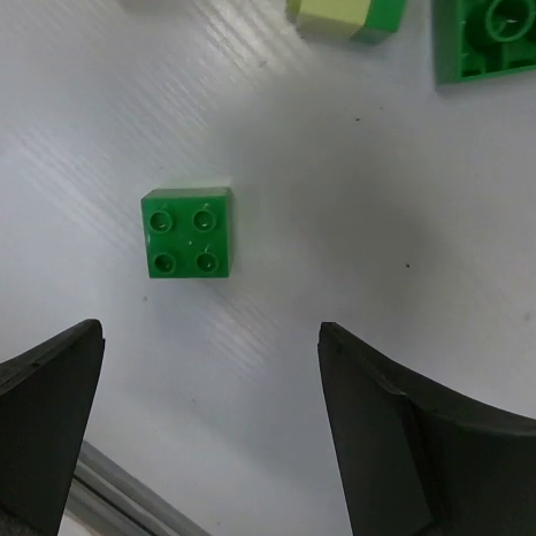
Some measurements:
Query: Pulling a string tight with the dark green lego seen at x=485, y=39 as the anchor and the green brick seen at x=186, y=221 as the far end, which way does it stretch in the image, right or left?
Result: left
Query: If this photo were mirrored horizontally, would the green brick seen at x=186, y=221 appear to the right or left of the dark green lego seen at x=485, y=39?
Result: right
